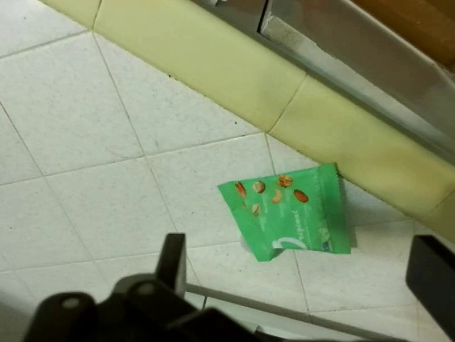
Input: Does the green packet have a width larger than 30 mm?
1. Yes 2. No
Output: 1
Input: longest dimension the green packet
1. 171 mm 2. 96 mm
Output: 2
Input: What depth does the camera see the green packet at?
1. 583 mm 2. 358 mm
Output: 2
